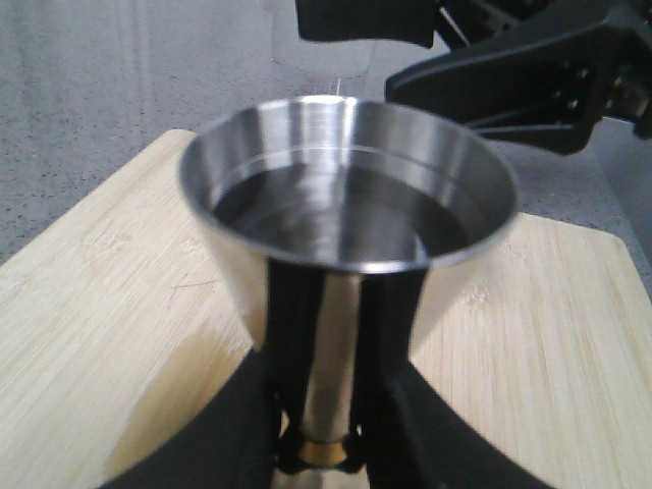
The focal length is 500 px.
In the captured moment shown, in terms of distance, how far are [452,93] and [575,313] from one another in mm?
128

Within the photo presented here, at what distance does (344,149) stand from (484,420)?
0.430 ft

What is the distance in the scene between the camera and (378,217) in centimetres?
8.8

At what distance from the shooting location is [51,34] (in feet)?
1.525

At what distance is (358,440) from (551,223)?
23.3 cm

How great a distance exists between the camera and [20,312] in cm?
18.3

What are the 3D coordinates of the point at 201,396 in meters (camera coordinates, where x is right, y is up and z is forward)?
(-0.041, -0.057, 0.167)

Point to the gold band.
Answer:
[323,448]

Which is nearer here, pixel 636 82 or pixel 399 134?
pixel 399 134

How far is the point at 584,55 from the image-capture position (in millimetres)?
156

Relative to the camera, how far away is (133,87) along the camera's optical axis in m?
0.399

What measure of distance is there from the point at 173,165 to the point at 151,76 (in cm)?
17.8

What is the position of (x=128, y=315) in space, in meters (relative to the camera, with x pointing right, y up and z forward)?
(-0.074, -0.034, 0.189)

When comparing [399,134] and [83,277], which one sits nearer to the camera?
[399,134]

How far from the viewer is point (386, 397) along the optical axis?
92 mm

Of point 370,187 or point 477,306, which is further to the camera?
point 477,306

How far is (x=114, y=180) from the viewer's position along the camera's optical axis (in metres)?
0.259

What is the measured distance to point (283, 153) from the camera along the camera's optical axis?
3.39 inches
